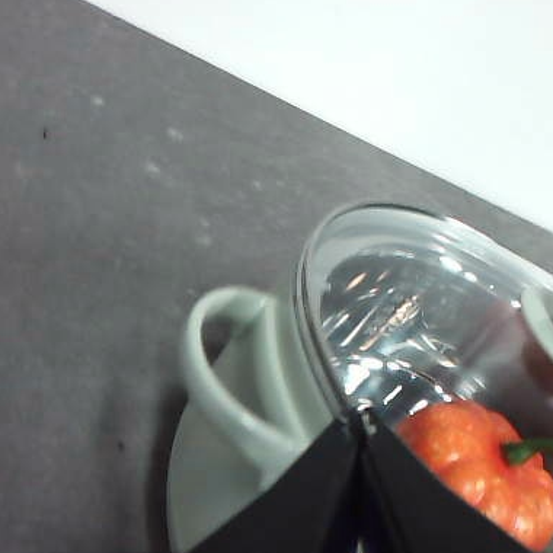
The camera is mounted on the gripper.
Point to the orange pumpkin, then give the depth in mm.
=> (478, 463), 283 mm
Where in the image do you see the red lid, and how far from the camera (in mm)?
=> The camera can't see the red lid from here.
